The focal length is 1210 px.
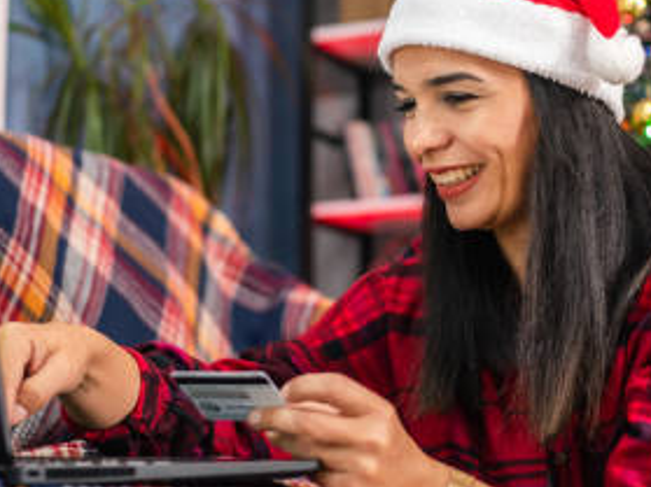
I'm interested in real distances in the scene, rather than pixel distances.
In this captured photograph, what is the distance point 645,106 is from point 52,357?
163cm

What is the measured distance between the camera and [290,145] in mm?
3481

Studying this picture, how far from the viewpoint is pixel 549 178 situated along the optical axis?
1080 mm

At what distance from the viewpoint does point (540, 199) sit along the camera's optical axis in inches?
42.2

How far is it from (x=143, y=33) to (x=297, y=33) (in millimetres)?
995

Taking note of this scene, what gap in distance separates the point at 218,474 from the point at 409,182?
96.0 inches

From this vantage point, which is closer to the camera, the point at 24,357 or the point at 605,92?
the point at 24,357

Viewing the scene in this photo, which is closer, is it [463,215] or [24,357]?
[24,357]

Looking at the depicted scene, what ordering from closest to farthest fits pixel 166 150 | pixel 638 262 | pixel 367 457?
1. pixel 367 457
2. pixel 638 262
3. pixel 166 150

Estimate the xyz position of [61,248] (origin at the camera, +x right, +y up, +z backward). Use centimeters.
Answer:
(-34, -1, -155)

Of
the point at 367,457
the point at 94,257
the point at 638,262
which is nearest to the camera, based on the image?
the point at 367,457

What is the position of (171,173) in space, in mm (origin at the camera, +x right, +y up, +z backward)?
(-344, 157, -2695)

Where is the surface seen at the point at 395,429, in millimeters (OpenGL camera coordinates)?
(47, -126, -822)

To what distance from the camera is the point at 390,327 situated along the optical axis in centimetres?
126

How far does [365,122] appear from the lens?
11.2ft

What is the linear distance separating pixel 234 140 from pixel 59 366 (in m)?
2.15

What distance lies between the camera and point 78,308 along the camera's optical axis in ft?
4.97

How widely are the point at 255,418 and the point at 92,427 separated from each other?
0.92 feet

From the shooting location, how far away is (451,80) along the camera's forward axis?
3.73ft

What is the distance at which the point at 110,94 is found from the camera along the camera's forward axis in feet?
8.37

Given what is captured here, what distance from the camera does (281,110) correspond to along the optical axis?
3.47 m

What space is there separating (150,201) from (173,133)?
3.14ft

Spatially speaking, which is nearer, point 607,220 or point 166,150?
point 607,220
